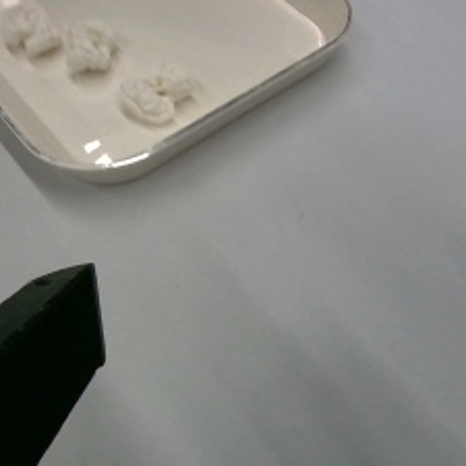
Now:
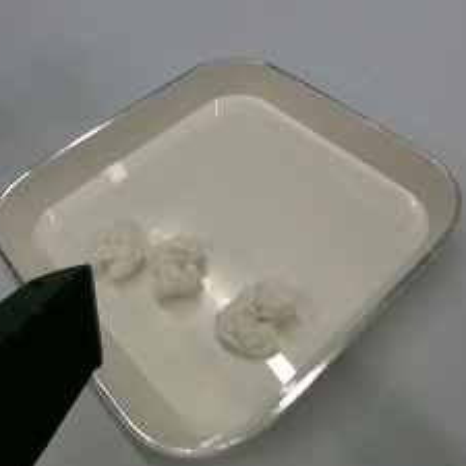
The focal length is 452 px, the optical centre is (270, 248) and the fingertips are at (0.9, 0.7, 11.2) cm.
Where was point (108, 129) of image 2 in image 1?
out of view
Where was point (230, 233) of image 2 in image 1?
[145, 31]
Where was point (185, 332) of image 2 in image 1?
[92, 101]
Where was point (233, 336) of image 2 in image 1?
[133, 101]
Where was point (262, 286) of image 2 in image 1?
[165, 64]
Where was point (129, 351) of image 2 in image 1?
[39, 113]
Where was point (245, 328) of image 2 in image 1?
[144, 93]
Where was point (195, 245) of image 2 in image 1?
[110, 29]
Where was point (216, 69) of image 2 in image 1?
out of view
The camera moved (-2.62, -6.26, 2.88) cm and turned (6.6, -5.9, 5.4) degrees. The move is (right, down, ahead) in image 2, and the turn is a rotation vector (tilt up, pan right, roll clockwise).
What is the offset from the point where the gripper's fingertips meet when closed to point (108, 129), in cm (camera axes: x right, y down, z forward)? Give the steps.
Same point in image 1: out of view, so can't triangulate
Estimated depth ≈ 20.9 cm
Right of the camera = (x - centre x) · depth / focal length = (108 - 270) · 20.9 / 452 = -7.5 cm
Down from the camera = (y - centre y) · depth / focal length = (129 - 248) · 20.9 / 452 = -5.5 cm
Offset = (right, down, depth) - fingertips = (-7.5, -5.5, 20.9) - (0.9, 0.7, 11.2) = (-8.4, -6.2, 9.7) cm
Would closing now pinch that exact spot? no
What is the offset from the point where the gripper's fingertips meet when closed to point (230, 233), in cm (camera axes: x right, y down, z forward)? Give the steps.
Same point in image 1: (145, 31)
Lens distortion: small
Without the rotation = (145, 31) rotated by (-6.6, 5.9, -5.4) degrees = (182, 106)
Shift in y = 106 - 233 = -127 px
Pixels from centre = 106 - 248 = -142 px
Depth = (focal length · move down - pixels from centre · move ahead) / shift = (452 · (-6.26) - (-142) · 2.88) / (-127) = (-2829.52 - (-408.96)) / (-127) = -2420.56 / (-127) = 19.1 cm
Right of the camera = (x - centre x) · depth / focal length = (230 - 270) · 19.1 / 452 = -1.7 cm
Down from the camera = (y - centre y) · depth / focal length = (233 - 248) · 19.1 / 452 = -0.6 cm
Offset = (right, down, depth) - fingertips = (-1.7, -0.6, 19.1) - (0.9, 0.7, 11.2) = (-2.6, -1.3, 7.9) cm
Would closing now pinch that exact spot? no
